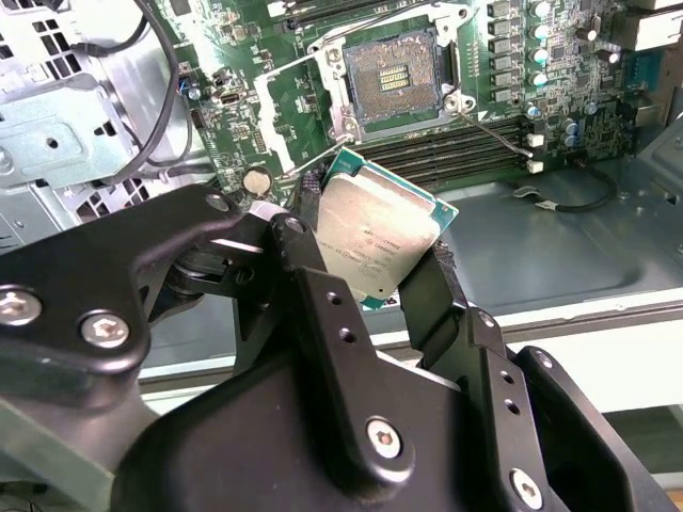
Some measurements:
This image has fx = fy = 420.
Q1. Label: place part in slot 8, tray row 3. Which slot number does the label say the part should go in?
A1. Slot 8

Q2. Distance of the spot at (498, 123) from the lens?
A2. 11.6 in

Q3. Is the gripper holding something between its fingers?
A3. Yes

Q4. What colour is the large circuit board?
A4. Green

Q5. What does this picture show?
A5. A black robotic gripper holds a processor chip above a green motherboard with an open socket inside a metal computer case.

